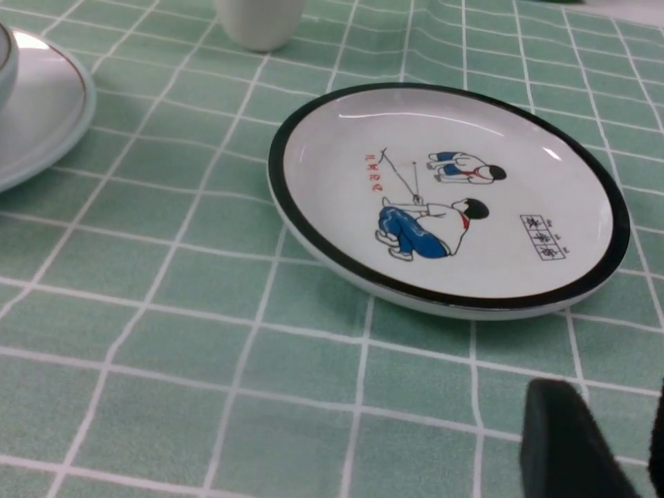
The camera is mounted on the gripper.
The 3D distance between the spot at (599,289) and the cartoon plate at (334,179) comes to 15.1 cm.
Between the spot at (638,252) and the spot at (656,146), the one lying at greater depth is the spot at (656,146).
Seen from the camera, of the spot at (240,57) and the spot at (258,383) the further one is the spot at (240,57).
